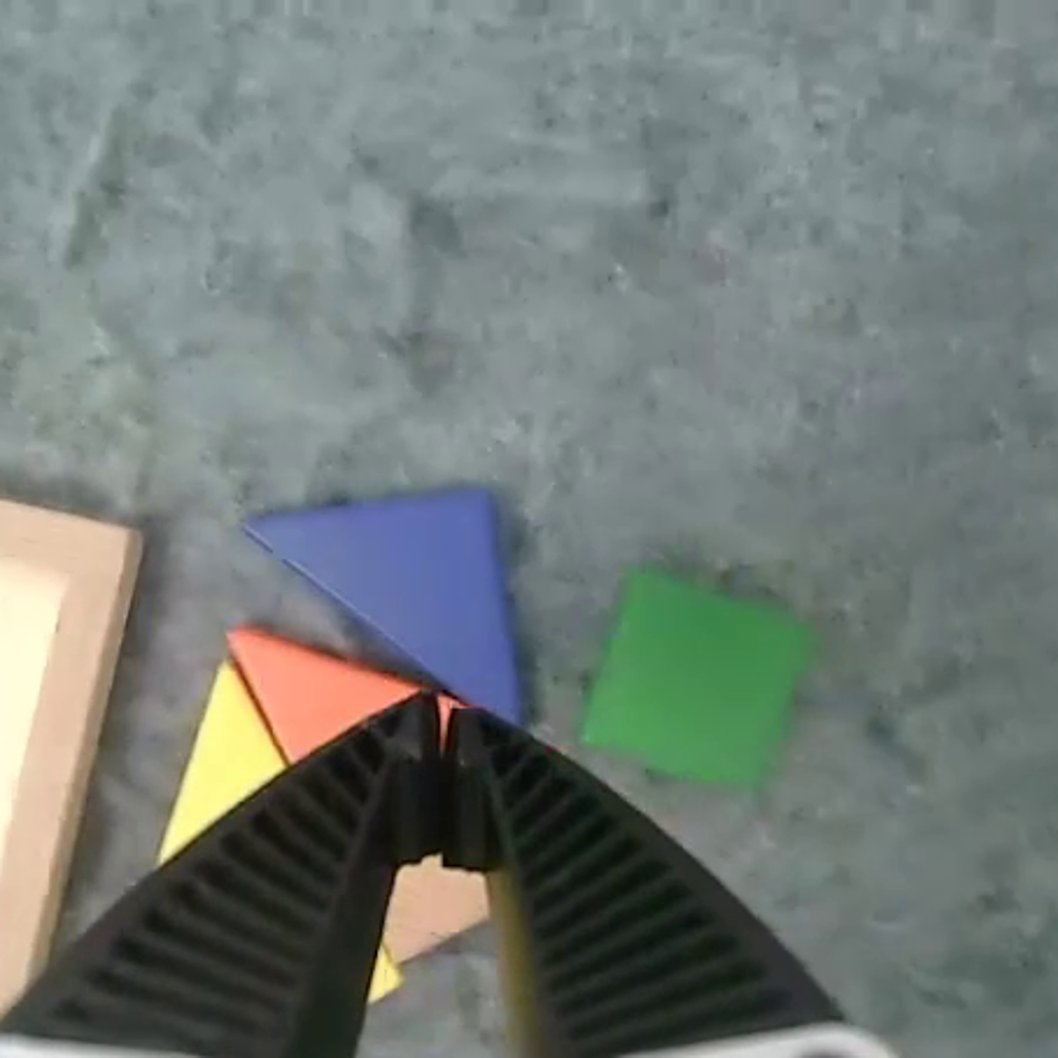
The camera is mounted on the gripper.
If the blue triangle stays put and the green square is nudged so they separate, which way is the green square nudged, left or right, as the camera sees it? right
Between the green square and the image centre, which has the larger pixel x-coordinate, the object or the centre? the object
